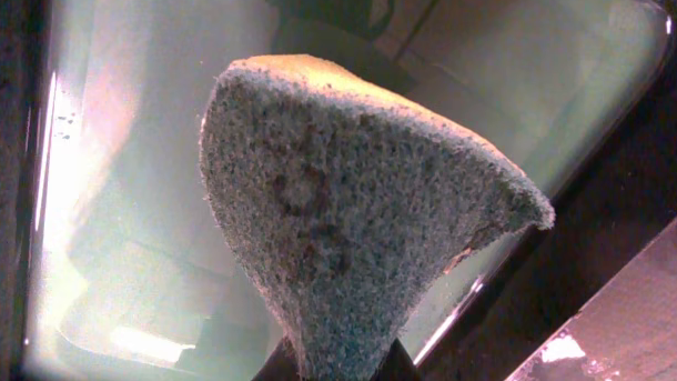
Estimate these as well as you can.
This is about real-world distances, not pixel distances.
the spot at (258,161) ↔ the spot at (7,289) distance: 13.5 cm
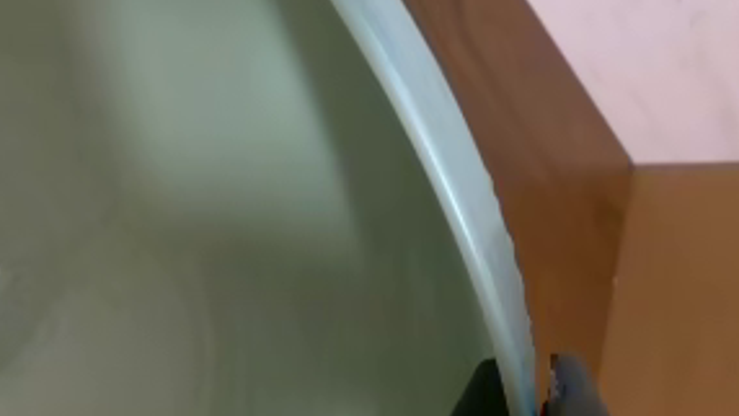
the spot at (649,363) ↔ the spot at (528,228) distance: 18.8 cm
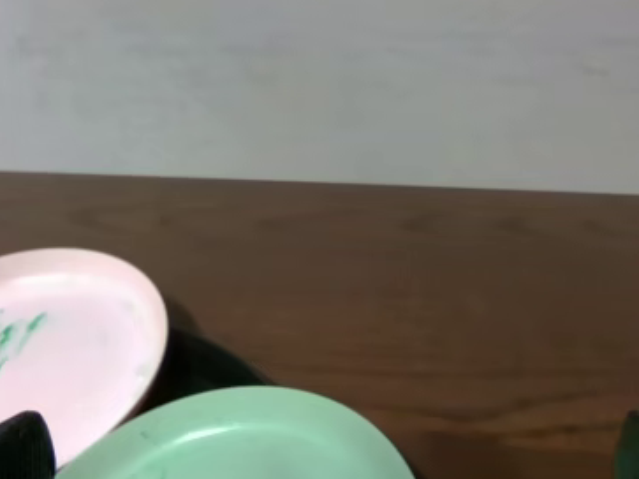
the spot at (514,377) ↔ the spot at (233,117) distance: 37.8 cm
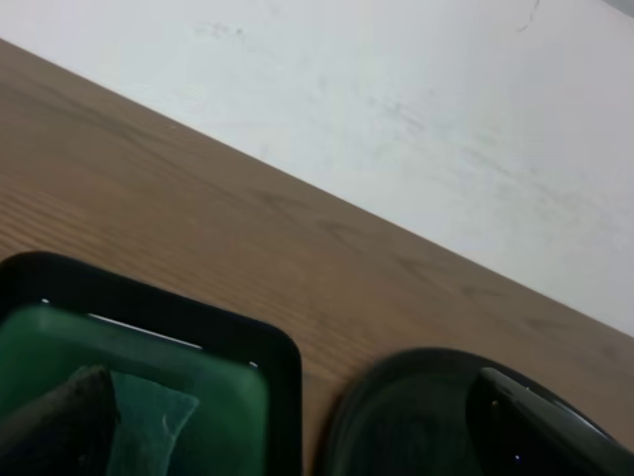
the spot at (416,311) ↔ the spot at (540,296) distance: 30.8 cm
